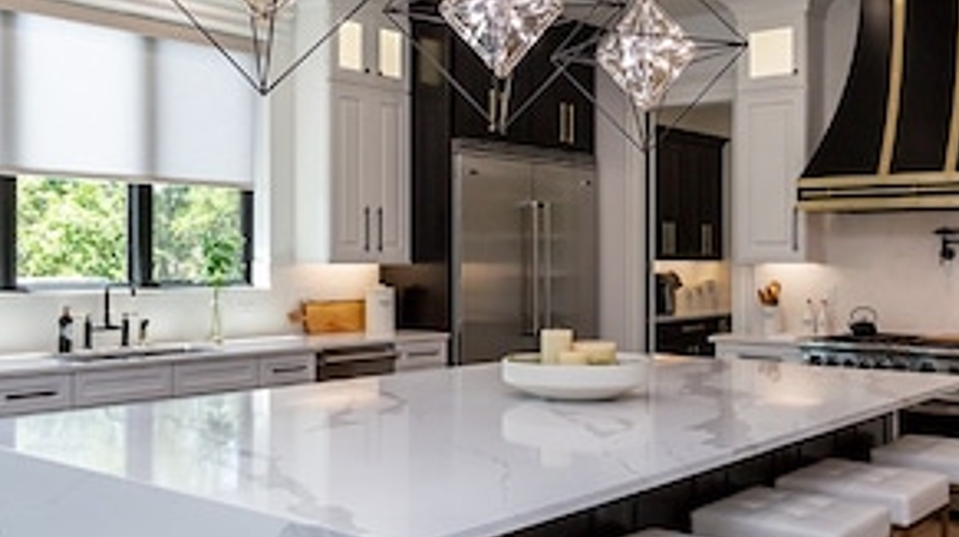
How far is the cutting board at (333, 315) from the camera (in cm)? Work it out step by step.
Edge pixels: (300, 317), (366, 317)
Actual size ≈ 35.5 cm
Size in pixels = 366 − 300 = 66 px
Focal length ≈ 1160 px
Depth = focal length × actual size ÷ size in pixels = 1160 × 35.5 ÷ 66 = 623.9 cm
